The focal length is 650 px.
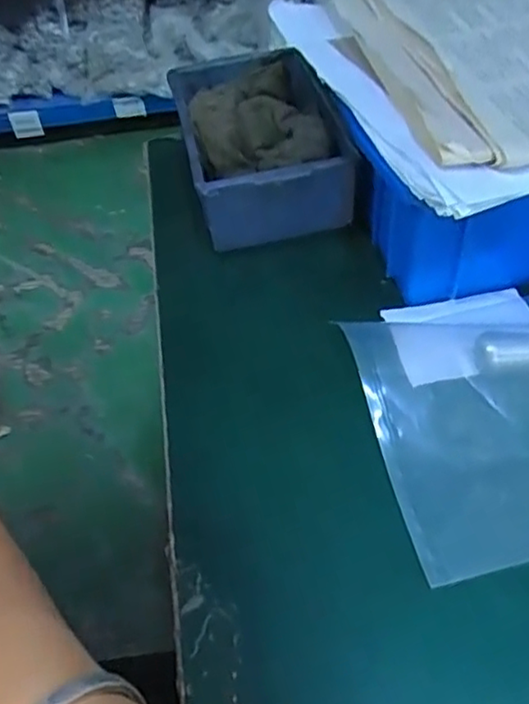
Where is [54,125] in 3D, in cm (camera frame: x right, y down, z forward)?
(-70.1, -75.6, 215.7)

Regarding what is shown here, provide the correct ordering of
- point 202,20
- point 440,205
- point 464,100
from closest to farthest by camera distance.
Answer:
point 440,205 → point 464,100 → point 202,20

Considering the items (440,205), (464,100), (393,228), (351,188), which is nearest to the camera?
(440,205)

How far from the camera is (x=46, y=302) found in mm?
1583

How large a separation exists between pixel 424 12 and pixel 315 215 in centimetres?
12.4

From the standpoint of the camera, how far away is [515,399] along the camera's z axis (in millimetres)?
300

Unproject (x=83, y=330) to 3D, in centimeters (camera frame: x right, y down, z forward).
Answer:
(-41.5, -4.9, 148.0)

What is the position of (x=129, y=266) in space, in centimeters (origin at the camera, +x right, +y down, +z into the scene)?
(-33.8, -21.3, 161.2)

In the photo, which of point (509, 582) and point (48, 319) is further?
point (48, 319)

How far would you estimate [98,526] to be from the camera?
1.109m

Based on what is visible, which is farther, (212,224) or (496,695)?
(212,224)

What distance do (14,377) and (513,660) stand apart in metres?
1.327

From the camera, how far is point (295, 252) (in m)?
0.402

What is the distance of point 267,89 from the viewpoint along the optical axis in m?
0.431

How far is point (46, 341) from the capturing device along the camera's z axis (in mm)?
1471

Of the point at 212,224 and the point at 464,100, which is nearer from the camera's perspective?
the point at 464,100

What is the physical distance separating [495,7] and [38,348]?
1.292 meters

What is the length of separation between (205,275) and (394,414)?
0.512ft

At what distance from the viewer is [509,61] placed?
1.083 ft

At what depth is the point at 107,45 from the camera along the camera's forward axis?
197.3 cm

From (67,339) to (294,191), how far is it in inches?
47.01

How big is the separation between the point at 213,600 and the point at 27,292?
1477mm

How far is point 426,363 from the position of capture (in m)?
0.317
